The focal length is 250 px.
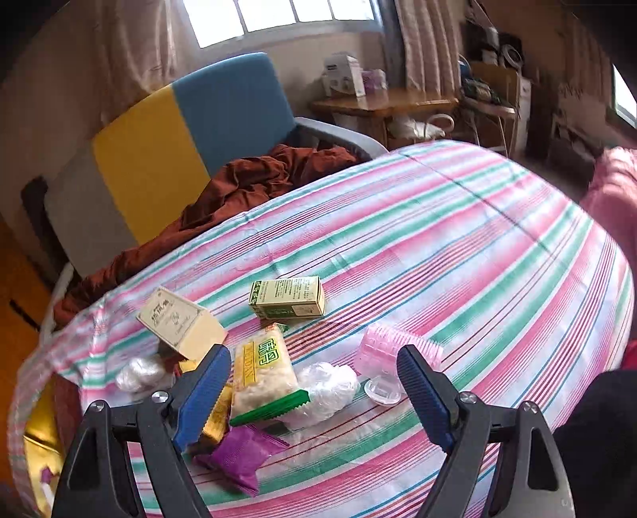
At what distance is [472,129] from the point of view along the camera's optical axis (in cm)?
111.3

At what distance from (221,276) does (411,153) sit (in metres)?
0.44

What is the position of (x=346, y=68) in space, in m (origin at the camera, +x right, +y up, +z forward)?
(0.148, 0.921, 0.775)

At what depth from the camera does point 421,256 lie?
266 mm

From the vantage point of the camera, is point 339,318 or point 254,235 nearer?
point 339,318

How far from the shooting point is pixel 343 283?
0.871 ft

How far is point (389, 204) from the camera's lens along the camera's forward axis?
0.34 m

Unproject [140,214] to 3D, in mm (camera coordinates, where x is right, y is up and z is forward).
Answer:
(-650, 239, 734)

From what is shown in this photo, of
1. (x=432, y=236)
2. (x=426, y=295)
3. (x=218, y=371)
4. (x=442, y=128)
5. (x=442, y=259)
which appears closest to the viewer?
(x=218, y=371)

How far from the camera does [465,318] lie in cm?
20.2

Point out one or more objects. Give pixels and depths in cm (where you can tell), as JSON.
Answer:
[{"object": "small clear lid", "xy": [384, 391]}, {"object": "cream box", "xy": [179, 323], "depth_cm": 21.3}, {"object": "crumpled clear wrap", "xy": [327, 391]}, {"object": "pink ribbed cup", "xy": [382, 351], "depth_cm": 17.5}, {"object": "green box", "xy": [287, 297], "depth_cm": 23.2}, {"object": "snack pack", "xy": [263, 371], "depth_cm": 16.8}]

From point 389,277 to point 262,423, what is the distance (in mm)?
194

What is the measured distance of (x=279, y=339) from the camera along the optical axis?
20.3 centimetres

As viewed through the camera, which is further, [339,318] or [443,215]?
[443,215]

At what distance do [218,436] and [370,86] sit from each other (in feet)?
4.35

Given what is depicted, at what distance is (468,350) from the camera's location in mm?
181

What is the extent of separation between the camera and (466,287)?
22.3cm

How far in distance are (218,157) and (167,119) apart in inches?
10.22
